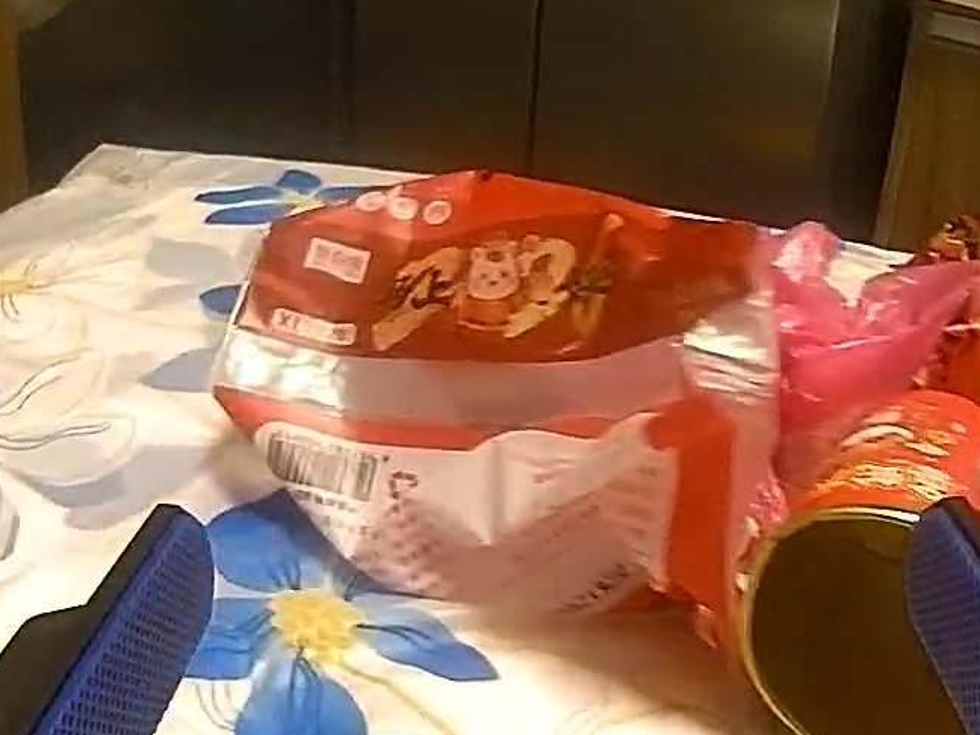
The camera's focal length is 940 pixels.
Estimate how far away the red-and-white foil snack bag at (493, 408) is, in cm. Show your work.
True size: about 11.0 cm
Edge pixels: (458, 600), (536, 181)
Apparent size = sqrt((536 - 458)^2 + (600 - 181)^2) = 426 px
Distance from the camera = focal length * true size / apparent size = 940 * 11.0 / 426 = 24.3 cm
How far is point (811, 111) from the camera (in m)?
0.859
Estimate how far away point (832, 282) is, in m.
0.266
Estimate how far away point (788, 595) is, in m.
0.175
